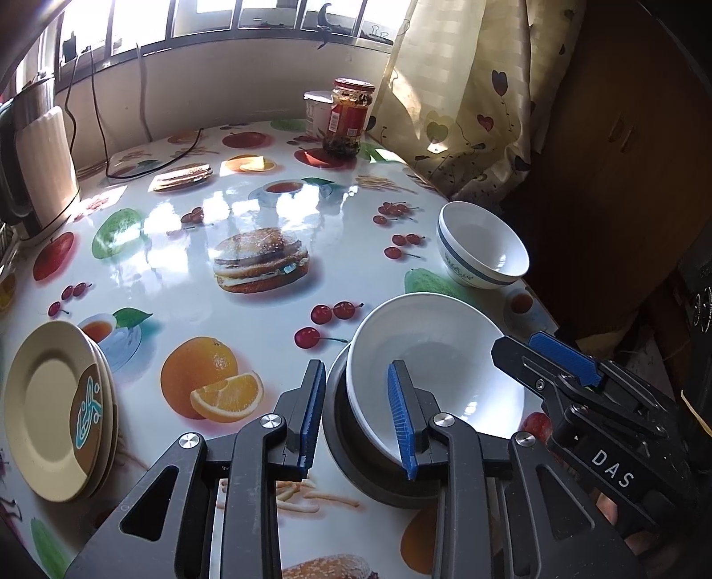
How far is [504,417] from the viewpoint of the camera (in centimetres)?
13.4

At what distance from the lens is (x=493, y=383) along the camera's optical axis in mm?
153

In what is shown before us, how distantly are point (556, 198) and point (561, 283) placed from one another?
0.304 metres

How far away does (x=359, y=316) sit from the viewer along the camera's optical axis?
0.235 metres

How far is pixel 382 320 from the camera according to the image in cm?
15.7

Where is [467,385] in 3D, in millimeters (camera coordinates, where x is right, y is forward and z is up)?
(73, 161, -56)

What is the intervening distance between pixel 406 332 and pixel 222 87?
60.1cm

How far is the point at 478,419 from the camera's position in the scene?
144 mm

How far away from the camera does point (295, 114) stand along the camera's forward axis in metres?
0.524

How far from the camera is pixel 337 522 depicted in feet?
0.439

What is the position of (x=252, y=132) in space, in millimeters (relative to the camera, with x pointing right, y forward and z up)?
(-196, 434, 322)

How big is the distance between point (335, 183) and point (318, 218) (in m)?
0.090

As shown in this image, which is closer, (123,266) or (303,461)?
(303,461)

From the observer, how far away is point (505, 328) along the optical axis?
26.5 centimetres

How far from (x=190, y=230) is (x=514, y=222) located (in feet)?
3.348

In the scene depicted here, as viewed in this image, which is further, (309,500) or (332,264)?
(332,264)

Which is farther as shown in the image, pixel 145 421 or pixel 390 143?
pixel 390 143
